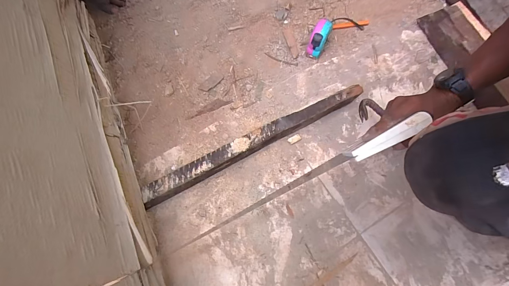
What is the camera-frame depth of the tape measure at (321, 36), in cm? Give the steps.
Edges: (327, 19), (310, 57)
Actual size across the view ≈ 10.8 cm
Size in the image = √((327 − 310)² + (57 − 19)²) = 42 px
Focal length ≈ 250 px
Depth = focal length × actual size ÷ size in the image = 250 × 10.8 ÷ 42 = 64.3 cm
